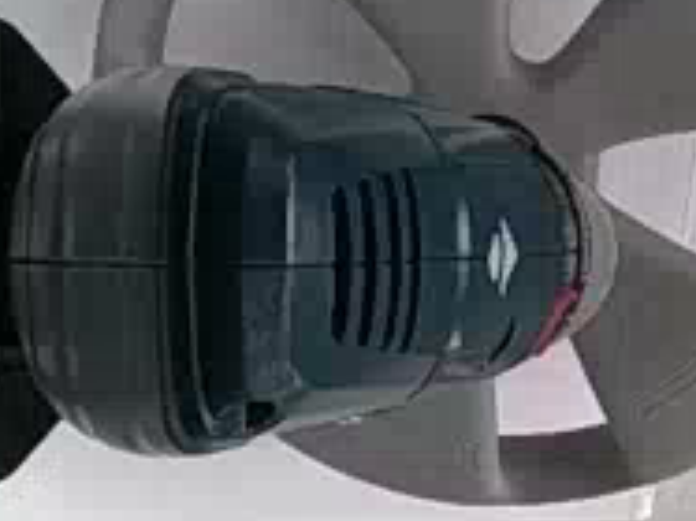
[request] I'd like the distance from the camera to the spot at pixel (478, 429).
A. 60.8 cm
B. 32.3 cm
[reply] B
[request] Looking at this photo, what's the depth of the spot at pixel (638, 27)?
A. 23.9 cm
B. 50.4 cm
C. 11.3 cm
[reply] A
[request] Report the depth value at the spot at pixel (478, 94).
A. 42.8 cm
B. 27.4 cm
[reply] B
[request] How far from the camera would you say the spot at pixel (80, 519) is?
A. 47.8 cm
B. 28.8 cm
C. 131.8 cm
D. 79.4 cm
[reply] A
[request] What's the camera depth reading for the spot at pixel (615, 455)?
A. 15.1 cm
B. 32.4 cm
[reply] B
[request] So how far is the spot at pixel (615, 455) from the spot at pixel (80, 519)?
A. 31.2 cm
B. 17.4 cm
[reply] A
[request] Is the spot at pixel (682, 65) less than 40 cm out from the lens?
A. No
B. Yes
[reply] B
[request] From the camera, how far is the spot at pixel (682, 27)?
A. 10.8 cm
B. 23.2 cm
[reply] B
